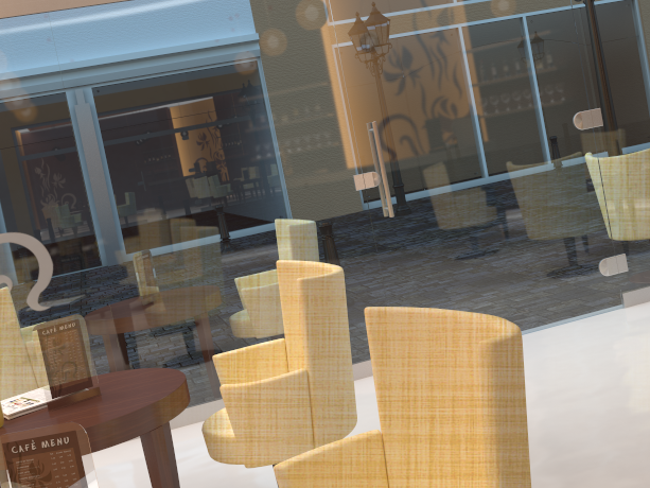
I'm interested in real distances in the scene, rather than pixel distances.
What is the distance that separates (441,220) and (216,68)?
5.56 ft

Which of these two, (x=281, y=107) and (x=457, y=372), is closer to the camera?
(x=457, y=372)

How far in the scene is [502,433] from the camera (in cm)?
205

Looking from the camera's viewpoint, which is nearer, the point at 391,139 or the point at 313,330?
the point at 313,330

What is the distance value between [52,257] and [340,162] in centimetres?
178

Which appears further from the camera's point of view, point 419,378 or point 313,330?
point 313,330

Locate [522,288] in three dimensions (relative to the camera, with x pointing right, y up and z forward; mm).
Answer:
(1291, -287, 6136)

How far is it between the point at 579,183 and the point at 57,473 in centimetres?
479

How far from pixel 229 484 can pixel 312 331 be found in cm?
131

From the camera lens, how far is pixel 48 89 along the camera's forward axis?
5333 millimetres

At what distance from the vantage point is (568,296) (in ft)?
20.4

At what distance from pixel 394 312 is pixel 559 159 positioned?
3841 millimetres

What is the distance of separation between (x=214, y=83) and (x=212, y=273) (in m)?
1.13

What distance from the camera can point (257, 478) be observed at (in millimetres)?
4493

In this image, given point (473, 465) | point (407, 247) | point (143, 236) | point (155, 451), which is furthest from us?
point (407, 247)

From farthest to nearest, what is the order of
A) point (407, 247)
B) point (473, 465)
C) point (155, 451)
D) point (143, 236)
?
point (407, 247) → point (143, 236) → point (155, 451) → point (473, 465)

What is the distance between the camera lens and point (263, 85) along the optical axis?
5.63 meters

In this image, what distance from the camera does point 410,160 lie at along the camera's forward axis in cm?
589

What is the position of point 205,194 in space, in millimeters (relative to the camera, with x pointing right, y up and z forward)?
(-709, 293, 5589)

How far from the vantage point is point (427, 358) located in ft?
8.50

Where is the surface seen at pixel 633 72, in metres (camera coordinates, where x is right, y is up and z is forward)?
(2.09, 1.16, 6.25)

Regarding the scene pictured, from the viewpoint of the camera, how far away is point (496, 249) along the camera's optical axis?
19.9 feet

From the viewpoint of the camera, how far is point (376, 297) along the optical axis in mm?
5892
